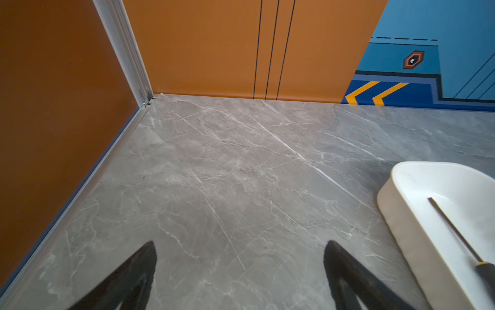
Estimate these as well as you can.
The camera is 0.270 meters above the tabletop.
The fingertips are 0.167 meters off the tabletop.
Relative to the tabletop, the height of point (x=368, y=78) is 0.060 meters.
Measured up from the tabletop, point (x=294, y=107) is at 0.000 meters.
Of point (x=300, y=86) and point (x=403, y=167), point (x=403, y=167) is higher.
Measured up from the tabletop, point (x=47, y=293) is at 0.000 meters.
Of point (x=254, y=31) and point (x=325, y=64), point (x=254, y=31) is higher.
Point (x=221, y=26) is 0.158 meters above the tabletop.
